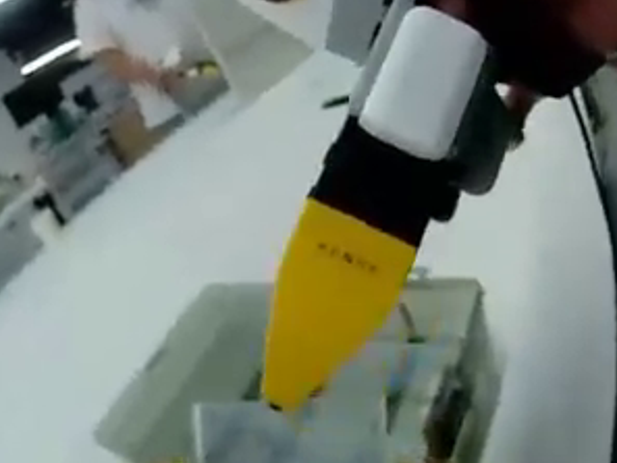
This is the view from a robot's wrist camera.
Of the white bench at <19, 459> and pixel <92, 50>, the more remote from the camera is pixel <92, 50>.
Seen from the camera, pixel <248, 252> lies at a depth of 48 centimeters.
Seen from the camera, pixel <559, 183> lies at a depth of 35 centimeters.
